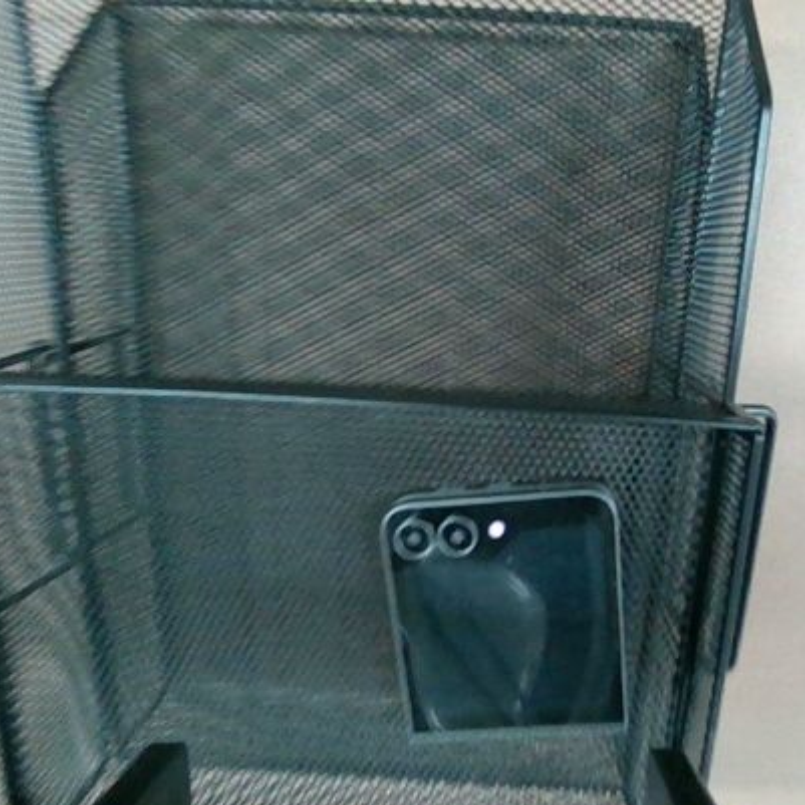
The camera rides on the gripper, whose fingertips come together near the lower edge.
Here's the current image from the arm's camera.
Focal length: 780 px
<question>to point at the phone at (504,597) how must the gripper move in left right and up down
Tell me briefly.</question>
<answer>0.020 m to the right and 0.016 m up.</answer>
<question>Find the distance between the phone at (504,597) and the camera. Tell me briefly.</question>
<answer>I'd say 0.242 m.</answer>
